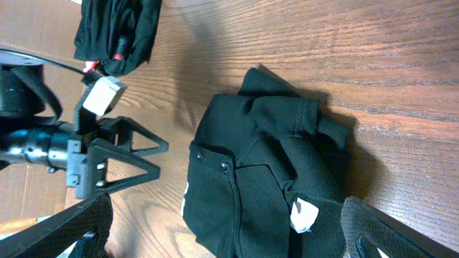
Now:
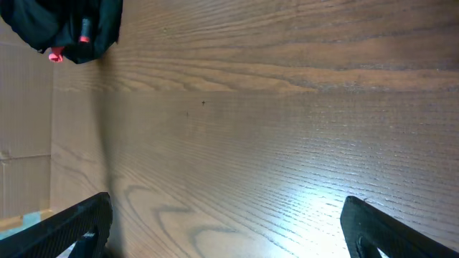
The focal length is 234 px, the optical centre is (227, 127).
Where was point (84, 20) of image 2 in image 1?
[121, 39]
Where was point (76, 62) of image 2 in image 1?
[107, 76]
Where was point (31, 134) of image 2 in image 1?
hidden
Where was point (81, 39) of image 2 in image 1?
[115, 56]
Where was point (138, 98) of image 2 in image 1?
[164, 117]
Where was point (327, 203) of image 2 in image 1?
hidden
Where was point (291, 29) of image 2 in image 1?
[324, 67]
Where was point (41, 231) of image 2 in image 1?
on the gripper
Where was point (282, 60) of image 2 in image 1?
[314, 97]
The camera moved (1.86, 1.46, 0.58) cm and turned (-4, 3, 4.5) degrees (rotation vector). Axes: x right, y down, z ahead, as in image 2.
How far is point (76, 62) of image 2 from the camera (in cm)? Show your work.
In image 1: (107, 76)
Lens distortion: small
Without the rotation = (107, 76) rotated by (4, -3, -4.5) degrees = (84, 67)
Shift in x = 84 - 76 = 8 px, too small to triangulate
Estimated depth ~ 64.0 cm
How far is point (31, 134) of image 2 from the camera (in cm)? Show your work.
In image 1: hidden, so can't triangulate
Estimated depth ~ 82.6 cm
